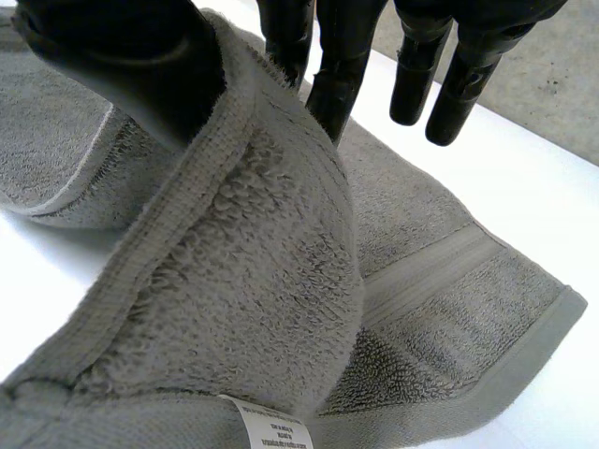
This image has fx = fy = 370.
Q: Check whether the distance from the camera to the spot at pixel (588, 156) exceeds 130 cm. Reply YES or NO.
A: NO
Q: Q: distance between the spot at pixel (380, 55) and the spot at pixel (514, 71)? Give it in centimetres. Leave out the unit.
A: 24.3
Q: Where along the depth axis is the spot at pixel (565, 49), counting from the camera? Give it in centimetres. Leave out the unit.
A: 54.4
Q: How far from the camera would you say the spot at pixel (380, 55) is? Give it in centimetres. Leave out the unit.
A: 72.5
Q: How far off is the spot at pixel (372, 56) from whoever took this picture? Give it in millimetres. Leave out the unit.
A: 709
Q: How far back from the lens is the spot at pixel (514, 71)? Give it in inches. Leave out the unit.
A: 23.6
